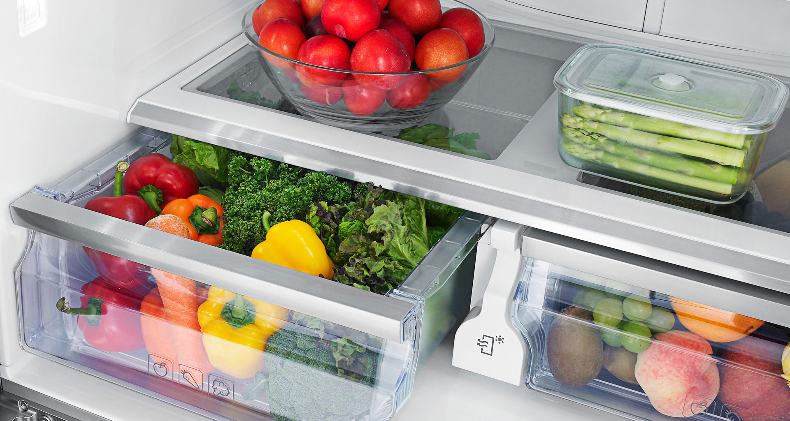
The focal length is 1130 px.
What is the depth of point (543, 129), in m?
1.17
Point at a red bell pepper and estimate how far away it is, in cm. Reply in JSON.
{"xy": [129, 213], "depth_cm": 113.2}
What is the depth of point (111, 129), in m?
1.19
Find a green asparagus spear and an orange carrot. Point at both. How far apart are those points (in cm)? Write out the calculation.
Green asparagus spear: at (660, 140), depth ≈ 103.0 cm
Orange carrot: at (182, 311), depth ≈ 107.4 cm
Difference across the image ≈ 47.2 cm
Depth difference = 107.4 − 103.0 = 4.4 cm
Distance = √(difference across the image² + depth difference²) = √(47.2² + 4.4²) = 47.4 cm
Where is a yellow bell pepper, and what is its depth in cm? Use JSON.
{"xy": [237, 331], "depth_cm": 105.5}
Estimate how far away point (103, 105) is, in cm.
116.6
